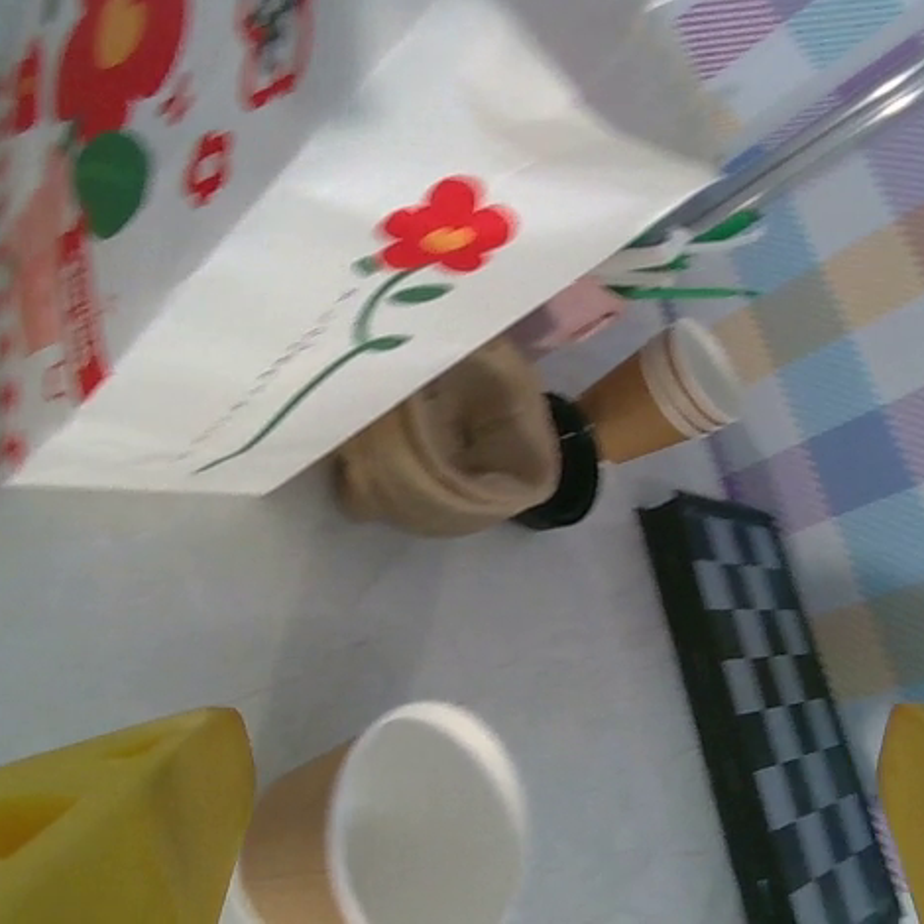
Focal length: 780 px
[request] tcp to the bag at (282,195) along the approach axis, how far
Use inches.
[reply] 5.2 in
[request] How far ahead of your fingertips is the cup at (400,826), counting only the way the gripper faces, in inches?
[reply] 6.6 in
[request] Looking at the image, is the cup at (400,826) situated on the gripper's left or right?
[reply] left
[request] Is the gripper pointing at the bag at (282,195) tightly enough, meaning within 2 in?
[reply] no
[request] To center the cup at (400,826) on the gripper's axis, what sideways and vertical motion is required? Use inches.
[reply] left: 2.8 in; down: 8.9 in
